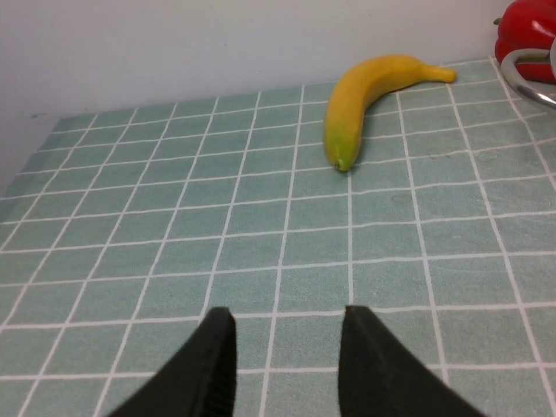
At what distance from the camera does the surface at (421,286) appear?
13 in

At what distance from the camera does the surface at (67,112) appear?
24 in

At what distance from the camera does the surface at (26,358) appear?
13 in

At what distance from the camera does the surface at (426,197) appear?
15 in

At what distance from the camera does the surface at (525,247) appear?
13 in

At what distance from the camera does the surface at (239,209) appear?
16 in

